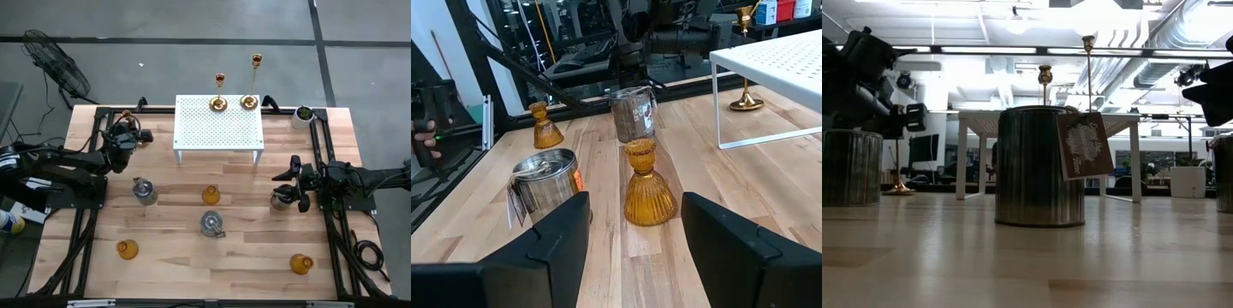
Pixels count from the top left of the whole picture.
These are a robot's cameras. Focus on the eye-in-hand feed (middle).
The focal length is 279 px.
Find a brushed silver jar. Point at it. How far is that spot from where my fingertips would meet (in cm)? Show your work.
Where the fingertips would meet: at (641, 203), depth ~ 10.9 cm
Brushed silver jar: at (544, 181), depth ~ 30.6 cm
Forward = object depth - fingertip depth = 30.6 - 10.9 = 19.7 cm
Right of the fingertips ~ -8.7 cm
Down from the fingertips ~ 1.0 cm
Distance = sqrt(forward**2 + right**2 + down**2) = sqrt(19.7**2 + (-8.7)**2 + 1.0**2) = 21.6 cm
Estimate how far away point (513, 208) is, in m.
0.318
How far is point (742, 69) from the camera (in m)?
0.309
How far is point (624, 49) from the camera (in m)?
0.666
